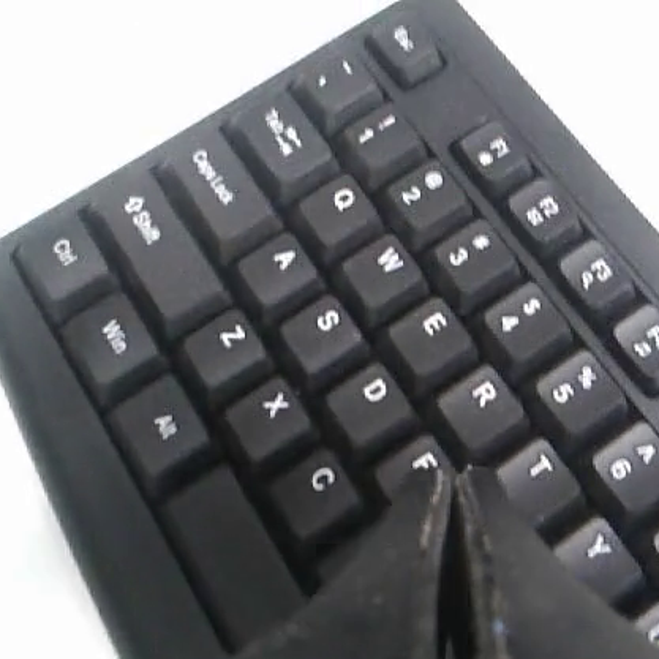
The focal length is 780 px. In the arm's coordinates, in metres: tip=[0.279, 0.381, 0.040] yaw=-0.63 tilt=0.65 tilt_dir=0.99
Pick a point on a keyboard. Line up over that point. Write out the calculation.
Keyboard: pixel (373, 275)
Spot straight below the gripper: (451, 568)
Offset right in the image ~ -0.018 m
Offset up in the image ~ 0.061 m
Image right, in the arm's axes = (cos(yaw), sin(yaw)) = (cos(-0.63), sin(-0.63)) = (0.808, -0.589)
Image up, in the arm's axes = (-sin(yaw), cos(yaw)) = (0.589, 0.808)
Move = offset right * image right + offset up * image up = -0.018 * (0.808, -0.589) + 0.061 * (0.589, 0.808) = (0.021, 0.060) m
New position = tip + move = (0.279, 0.381) + (0.021, 0.060) = (0.300, 0.441) m
Distance to move = sqrt(0.021**2 + 0.060**2) = 0.064 m
Lined up already (within 0.02 m)? 0.064 >= 0.02, so no
